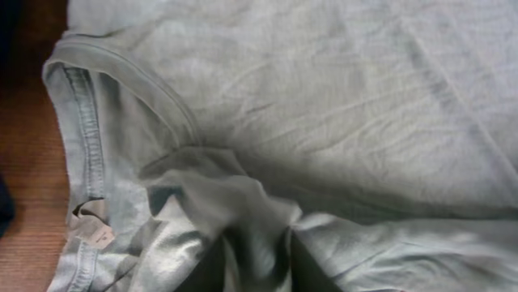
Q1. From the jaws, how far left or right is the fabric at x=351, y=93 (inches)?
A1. 3.0 in to the right

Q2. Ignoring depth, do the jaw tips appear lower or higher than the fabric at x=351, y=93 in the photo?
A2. lower

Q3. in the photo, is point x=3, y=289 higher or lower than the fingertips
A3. lower

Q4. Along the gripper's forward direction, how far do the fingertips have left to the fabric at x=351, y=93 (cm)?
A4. 14.5 cm

